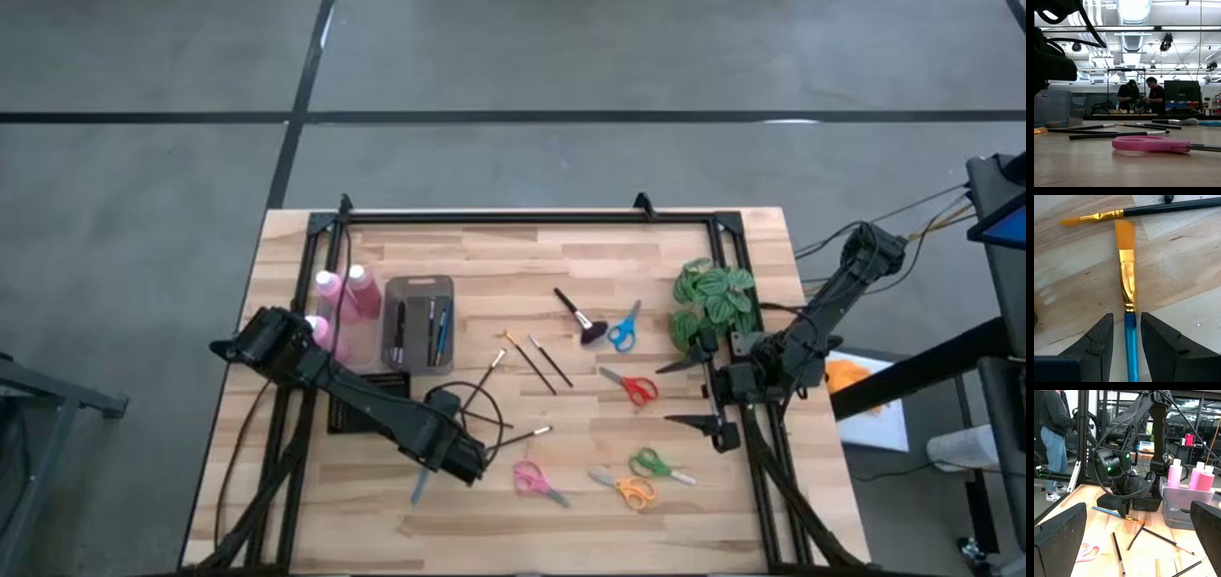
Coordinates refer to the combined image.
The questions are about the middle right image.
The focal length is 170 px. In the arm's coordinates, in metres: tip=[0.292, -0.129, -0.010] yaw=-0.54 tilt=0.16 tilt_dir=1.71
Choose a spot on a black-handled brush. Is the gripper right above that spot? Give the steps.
Black-handled brush: at (1161, 207)
Going straight down, the gripper lands at: (1126, 319)
Gap right in the picture: about 0.018 m
Gap up in the picture: about 0.068 m
Picture right, in the arm's axes = (cos(yaw), sin(yaw)) = (cos(-0.54), sin(-0.54)) = (0.858, -0.514)
Picture up, in the arm's axes = (-sin(yaw), cos(yaw)) = (0.514, 0.858)
Move = gap right * picture right + gap up * picture up = 0.018 * (0.858, -0.514) + 0.068 * (0.514, 0.858) = (0.050, 0.049) m
Goal = tip + move = (0.292, -0.129) + (0.050, 0.049) = (0.342, -0.080) m
Distance to move = sqrt(0.050^2 + 0.049^2) = 0.070 m
Lined up (within 0.02 m)? 0.070 >= 0.02, so no
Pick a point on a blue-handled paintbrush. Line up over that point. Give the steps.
Blue-handled paintbrush: at (1125, 277)
Going straight down, the gripper lands at: (1126, 319)
Gap right in the picture: about -0.002 m
Gap up in the picture: about 0.028 m
Picture right, in the arm's axes = (cos(yaw), sin(yaw)) = (cos(-0.54), sin(-0.54)) = (0.858, -0.514)
Picture up, in the arm's axes = (-sin(yaw), cos(yaw)) = (0.514, 0.858)
Move = gap right * picture right + gap up * picture up = -0.002 * (0.858, -0.514) + 0.028 * (0.514, 0.858) = (0.013, 0.025) m
Goal = tip + move = (0.292, -0.129) + (0.013, 0.025) = (0.305, -0.104) m
Distance to move = sqrt(0.013^2 + 0.025^2) = 0.028 m
Lined up before the move (within 0.02 m)? 0.028 >= 0.02, so no
